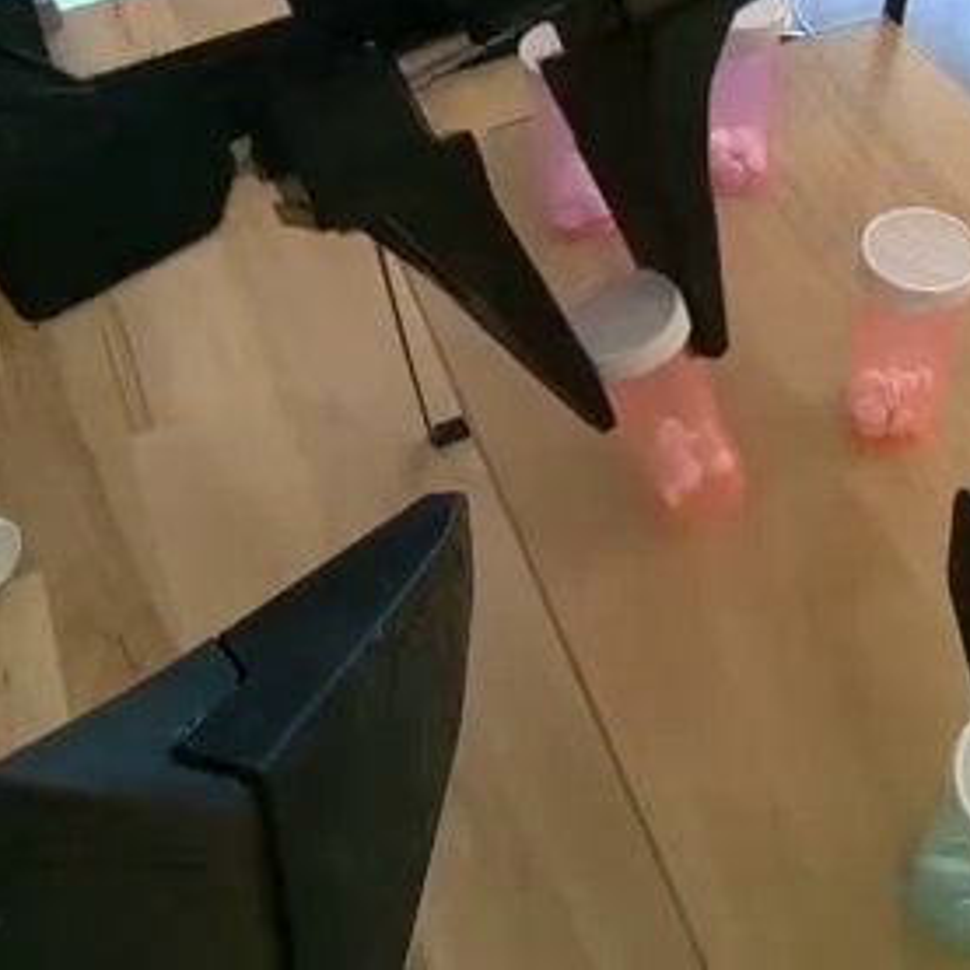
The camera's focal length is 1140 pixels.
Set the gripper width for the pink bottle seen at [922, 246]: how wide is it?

about 2.2 cm

